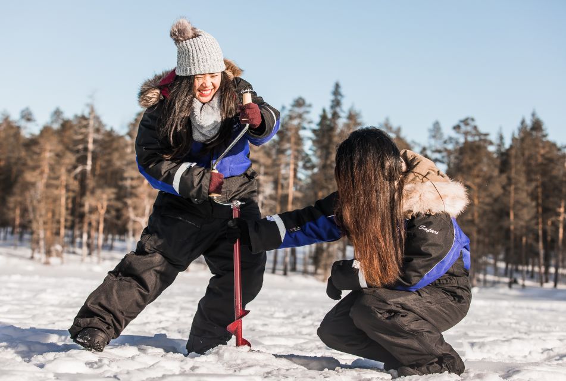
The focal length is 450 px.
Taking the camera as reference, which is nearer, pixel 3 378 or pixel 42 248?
pixel 3 378

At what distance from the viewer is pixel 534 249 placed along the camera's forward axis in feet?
121

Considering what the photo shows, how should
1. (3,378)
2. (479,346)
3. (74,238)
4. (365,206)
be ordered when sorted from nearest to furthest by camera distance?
(3,378) → (365,206) → (479,346) → (74,238)

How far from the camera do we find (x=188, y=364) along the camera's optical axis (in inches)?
90.4

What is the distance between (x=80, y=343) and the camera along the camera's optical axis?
2732 mm

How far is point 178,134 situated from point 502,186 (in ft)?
107

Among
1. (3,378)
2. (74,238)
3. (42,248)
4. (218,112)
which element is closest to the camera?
(3,378)

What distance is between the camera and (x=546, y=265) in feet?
112

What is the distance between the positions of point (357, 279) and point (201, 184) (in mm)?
1141

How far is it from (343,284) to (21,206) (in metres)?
38.3

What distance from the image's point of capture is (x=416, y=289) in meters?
2.67

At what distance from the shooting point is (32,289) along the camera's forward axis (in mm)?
8414

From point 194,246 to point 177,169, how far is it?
2.05 ft

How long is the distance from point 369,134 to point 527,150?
3768 centimetres

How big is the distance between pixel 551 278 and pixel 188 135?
42042 millimetres

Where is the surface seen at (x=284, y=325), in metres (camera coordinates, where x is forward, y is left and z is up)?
(5.40, -0.02, -1.61)

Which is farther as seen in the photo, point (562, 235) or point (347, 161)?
point (562, 235)

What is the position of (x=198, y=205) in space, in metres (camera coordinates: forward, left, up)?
(3.23, 0.60, -0.10)

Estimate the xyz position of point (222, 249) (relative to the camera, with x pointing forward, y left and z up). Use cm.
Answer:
(336, 44, -44)

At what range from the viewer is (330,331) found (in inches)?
117

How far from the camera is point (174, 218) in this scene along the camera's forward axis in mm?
3248

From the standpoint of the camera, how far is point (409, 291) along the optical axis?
2658 millimetres

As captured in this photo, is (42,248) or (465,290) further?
(42,248)
